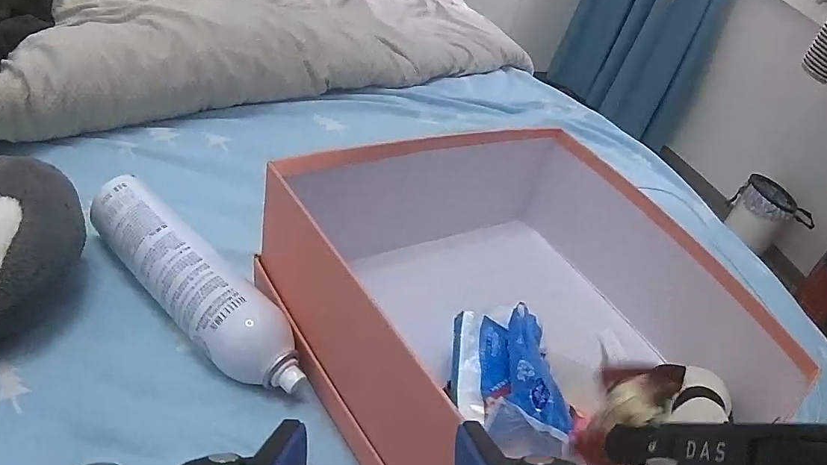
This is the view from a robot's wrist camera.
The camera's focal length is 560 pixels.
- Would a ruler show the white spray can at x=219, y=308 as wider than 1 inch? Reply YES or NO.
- YES
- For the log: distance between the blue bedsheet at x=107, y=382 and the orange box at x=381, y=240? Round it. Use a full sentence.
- The segment joining the blue bedsheet at x=107, y=382 and the orange box at x=381, y=240 has a length of 10 inches.
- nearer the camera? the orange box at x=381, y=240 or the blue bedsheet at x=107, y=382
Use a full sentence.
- Between the blue bedsheet at x=107, y=382 and the orange box at x=381, y=240, the nearer to the camera turns out to be the blue bedsheet.
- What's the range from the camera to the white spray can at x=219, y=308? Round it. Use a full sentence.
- Along the camera's viewing axis, the white spray can at x=219, y=308 is 14 inches out.
